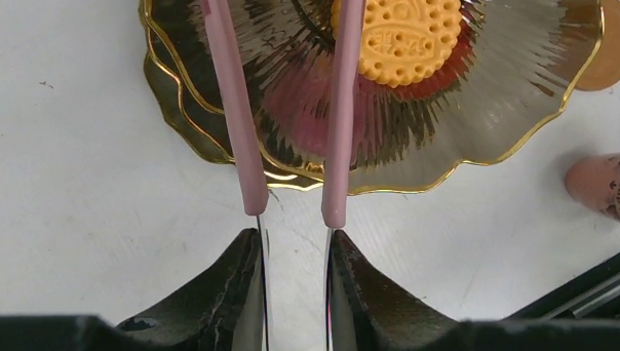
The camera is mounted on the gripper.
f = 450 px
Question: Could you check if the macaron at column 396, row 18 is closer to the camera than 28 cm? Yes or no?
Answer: yes

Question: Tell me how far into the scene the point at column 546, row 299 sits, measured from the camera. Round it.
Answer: 46 cm

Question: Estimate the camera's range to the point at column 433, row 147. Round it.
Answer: 16 cm

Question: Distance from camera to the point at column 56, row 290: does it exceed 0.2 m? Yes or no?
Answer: yes

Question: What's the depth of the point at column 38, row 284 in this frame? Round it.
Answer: 39 cm

